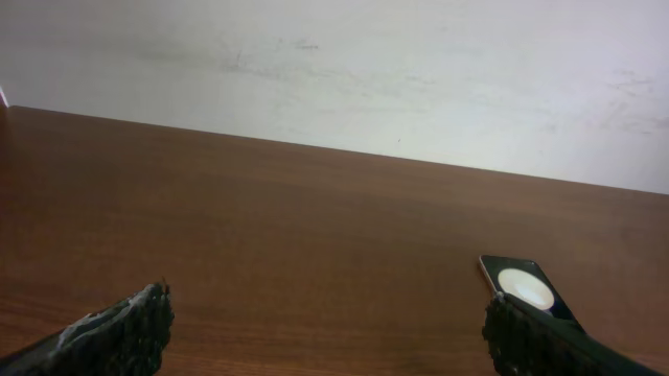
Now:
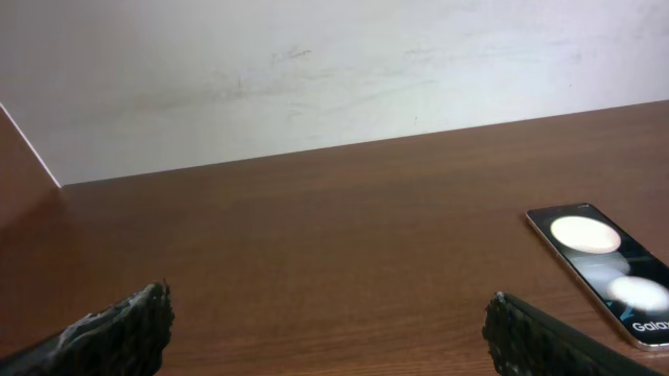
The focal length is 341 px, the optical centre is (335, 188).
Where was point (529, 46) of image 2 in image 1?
[515, 106]
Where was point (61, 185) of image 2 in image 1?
[9, 104]
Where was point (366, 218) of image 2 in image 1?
[332, 225]
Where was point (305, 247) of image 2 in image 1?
[266, 237]
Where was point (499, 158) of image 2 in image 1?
[465, 199]
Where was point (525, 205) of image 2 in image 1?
[479, 249]
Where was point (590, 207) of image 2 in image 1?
[534, 265]
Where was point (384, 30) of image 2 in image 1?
[392, 50]
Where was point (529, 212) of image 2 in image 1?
[482, 257]
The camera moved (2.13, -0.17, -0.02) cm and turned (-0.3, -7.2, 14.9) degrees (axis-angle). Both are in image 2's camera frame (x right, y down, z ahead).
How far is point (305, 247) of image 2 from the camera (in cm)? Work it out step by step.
Same point in image 1: (266, 237)
Lens distortion: small
Without the rotation = (266, 237) rotated by (0.3, 7.2, -14.9) degrees = (324, 245)
Shift in x = 324 - 305 = 19 px
Pixels from centre = 324 - 335 = -11 px
Depth = (focal length * move right - pixels from centre * move ahead) / shift = (341 * 2.13 - (-11) * (-0.02)) / 19 = (726.33 - 0.22) / 19 = 726.11 / 19 = 38.2 cm
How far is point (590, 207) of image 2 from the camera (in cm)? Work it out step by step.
Same point in image 1: (534, 265)
Lens distortion: small
Without the rotation = (534, 265) rotated by (0.3, 7.2, -14.9) degrees = (610, 206)
Shift in x = 610 - 590 = 20 px
Pixels from centre = 610 - 335 = 275 px
Depth = (focal length * move right - pixels from centre * move ahead) / shift = (341 * 2.13 - 275 * (-0.02)) / 20 = (726.33 - (-5.5)) / 20 = 731.83 / 20 = 36.6 cm
